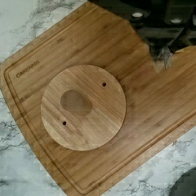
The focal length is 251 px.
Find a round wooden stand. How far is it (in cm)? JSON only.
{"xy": [83, 108], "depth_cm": 36.0}
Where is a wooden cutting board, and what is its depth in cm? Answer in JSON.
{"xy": [194, 94], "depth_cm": 42.1}
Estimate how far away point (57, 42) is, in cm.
46.1
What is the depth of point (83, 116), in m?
0.41
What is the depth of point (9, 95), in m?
0.46
